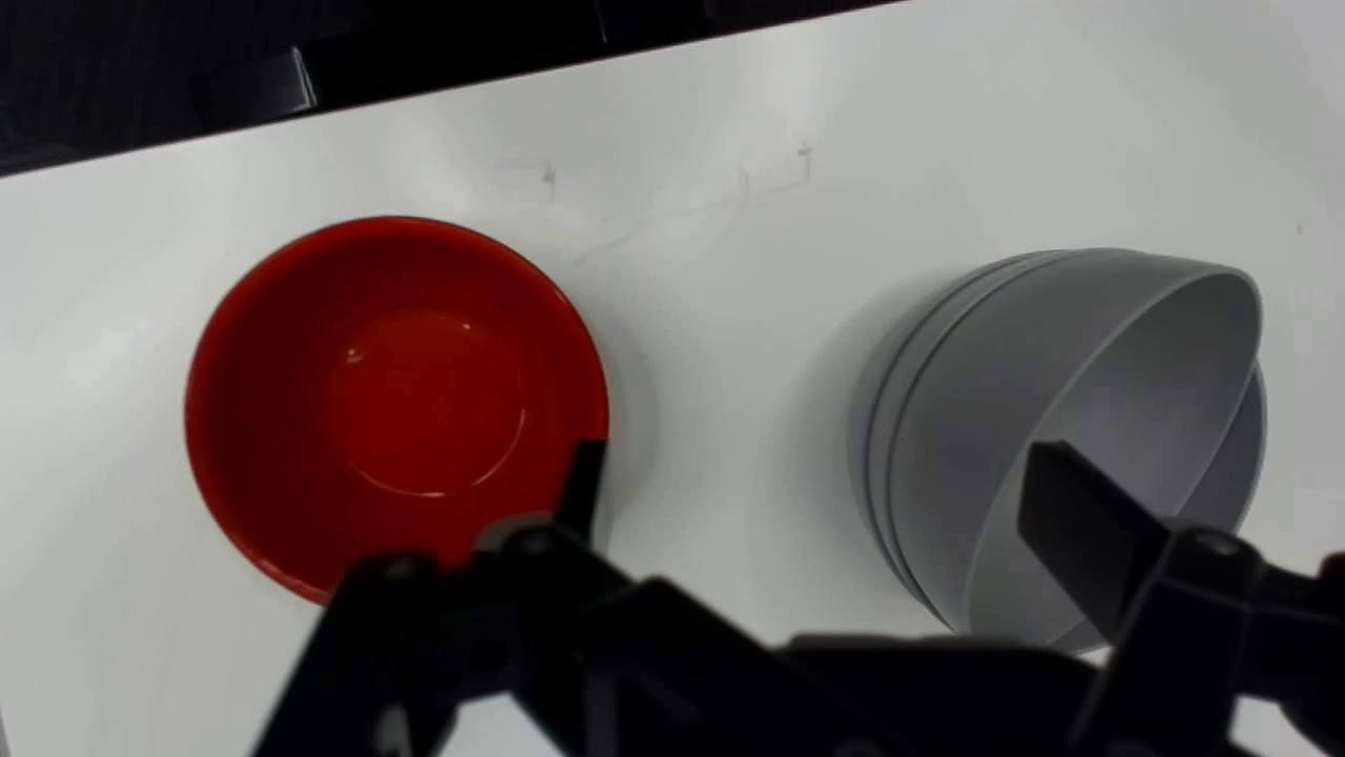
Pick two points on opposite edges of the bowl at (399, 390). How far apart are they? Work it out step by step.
Actual span ≈ 16.2 cm
Edges: (201, 490), (571, 305)
Span in pixels = √((571 − 201)² + (490 − 305)²) = 414 px
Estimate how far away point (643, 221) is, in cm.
36.8
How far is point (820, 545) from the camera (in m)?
0.40
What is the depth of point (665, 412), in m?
0.38
